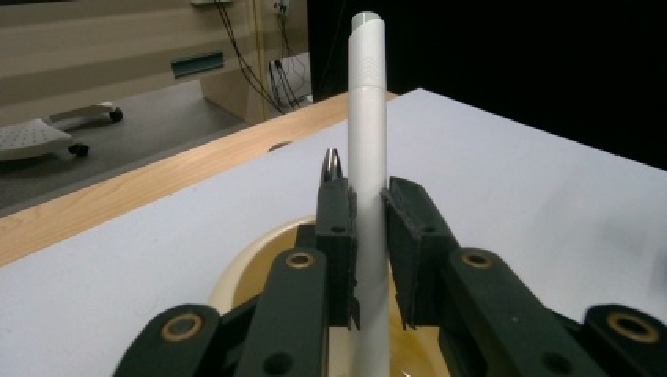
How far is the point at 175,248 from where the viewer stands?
0.840 feet

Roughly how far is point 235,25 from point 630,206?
4.649 ft

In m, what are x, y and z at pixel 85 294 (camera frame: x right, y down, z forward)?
(-0.163, 0.069, 0.222)

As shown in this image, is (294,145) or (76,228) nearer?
(76,228)

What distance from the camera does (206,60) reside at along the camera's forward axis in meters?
1.358

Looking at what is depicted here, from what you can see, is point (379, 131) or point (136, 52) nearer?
point (379, 131)

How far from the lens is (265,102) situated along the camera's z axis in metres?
1.656

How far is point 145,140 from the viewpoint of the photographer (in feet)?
5.202

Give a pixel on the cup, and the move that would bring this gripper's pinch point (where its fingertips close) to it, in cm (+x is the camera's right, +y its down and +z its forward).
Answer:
(243, 275), offset (-4.1, 2.3, 0.5)

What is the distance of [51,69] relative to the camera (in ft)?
3.360

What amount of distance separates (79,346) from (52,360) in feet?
0.041

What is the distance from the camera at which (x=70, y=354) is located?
0.191 m

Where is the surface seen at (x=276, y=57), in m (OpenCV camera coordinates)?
(-0.269, -0.609, 1.577)

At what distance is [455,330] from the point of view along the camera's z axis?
0.069 meters

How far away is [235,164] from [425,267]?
1.129ft

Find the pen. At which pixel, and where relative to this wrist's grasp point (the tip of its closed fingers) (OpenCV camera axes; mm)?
(367,142), offset (0, -21, -16)

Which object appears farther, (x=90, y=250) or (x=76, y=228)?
(x=76, y=228)

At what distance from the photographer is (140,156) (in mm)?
1480

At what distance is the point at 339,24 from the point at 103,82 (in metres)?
0.846
